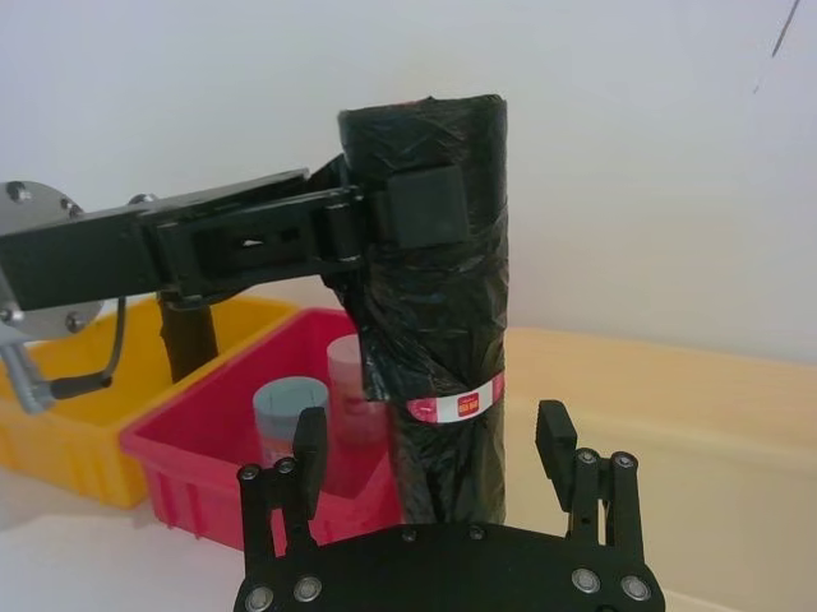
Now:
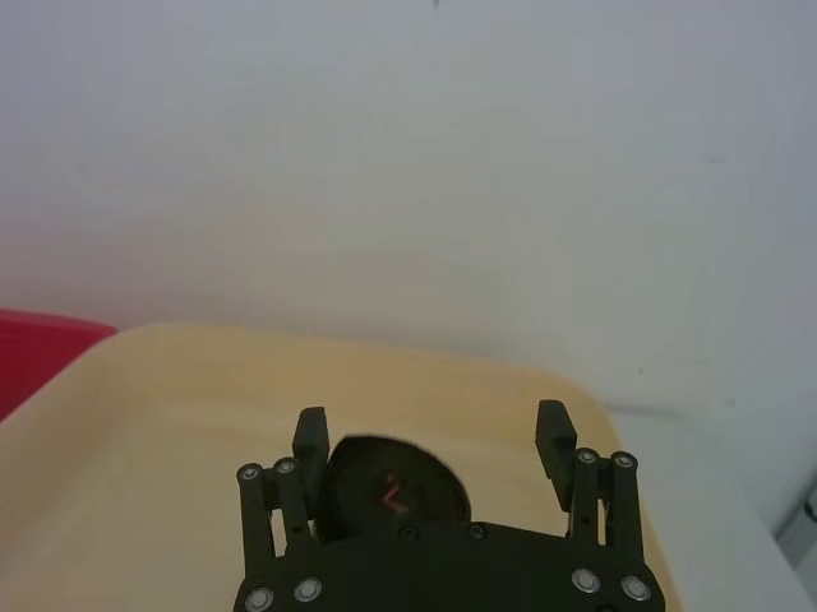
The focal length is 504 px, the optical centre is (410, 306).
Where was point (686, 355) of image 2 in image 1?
out of view
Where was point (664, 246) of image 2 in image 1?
out of view
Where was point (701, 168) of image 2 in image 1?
out of view
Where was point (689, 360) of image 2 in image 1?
out of view
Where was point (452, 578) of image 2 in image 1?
on the gripper
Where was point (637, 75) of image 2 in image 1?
out of view
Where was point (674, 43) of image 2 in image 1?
out of view
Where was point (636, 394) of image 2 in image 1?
out of view
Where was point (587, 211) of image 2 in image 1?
out of view
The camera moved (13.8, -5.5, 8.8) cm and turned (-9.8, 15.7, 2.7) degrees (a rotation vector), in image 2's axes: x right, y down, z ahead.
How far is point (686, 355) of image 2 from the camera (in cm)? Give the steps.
Same point in image 1: out of view, so can't triangulate
Estimated depth ≈ 42.2 cm
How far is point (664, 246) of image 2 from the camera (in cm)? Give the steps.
Same point in image 1: out of view, so can't triangulate
Estimated depth ≈ 37.9 cm
